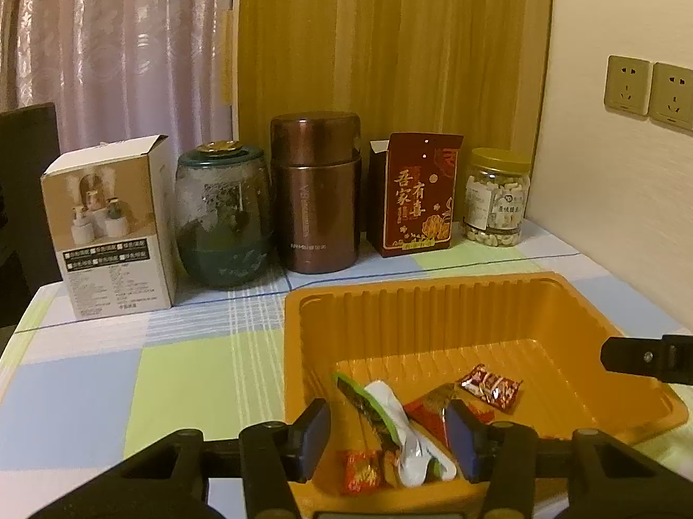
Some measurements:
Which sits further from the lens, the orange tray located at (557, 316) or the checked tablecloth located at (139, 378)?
the orange tray
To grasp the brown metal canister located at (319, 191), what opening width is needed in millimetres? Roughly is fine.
107 mm
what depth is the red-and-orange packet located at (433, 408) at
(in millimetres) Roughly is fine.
268 mm
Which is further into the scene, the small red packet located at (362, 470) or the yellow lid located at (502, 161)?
the yellow lid
